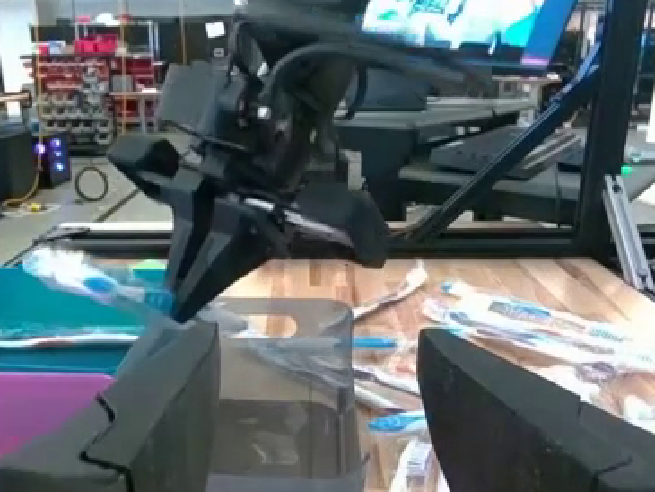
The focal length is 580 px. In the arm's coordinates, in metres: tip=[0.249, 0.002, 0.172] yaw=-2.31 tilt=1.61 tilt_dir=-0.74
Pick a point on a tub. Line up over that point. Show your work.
Tub: at (289, 386)
Going straight down, the gripper lands: below the image
Gap right in the image ≈ 0.000 m
Gap up in the image ≈ 0.244 m
Image right, in the arm's axes = (cos(yaw), sin(yaw)) = (cos(-2.31), sin(-2.31)) = (-0.674, -0.739)
Image up, in the arm's axes = (-sin(yaw), cos(yaw)) = (0.739, -0.674)
Move = gap right × image right + gap up × image up = 0.000 × (-0.674, -0.739) + 0.244 × (0.739, -0.674) = (0.180, -0.164) m
Target = tip + move = (0.249, 0.002) + (0.180, -0.164) = (0.429, -0.162) m
Distance to move = √(0.180² + (-0.164)²) = 0.244 m
Already lined up (within 0.02 m)? 0.244 ≥ 0.02, so no
